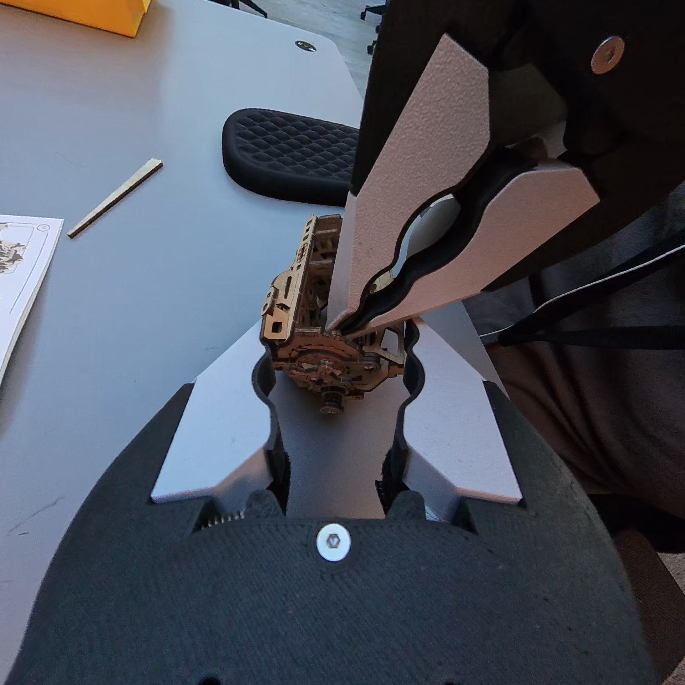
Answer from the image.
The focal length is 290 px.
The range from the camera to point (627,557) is 0.302m.
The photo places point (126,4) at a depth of 0.310m.
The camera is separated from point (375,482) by 0.164m.
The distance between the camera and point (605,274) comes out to 0.204m.
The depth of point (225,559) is 0.048m.
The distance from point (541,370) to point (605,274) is 0.091m.
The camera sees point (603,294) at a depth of 0.206m.
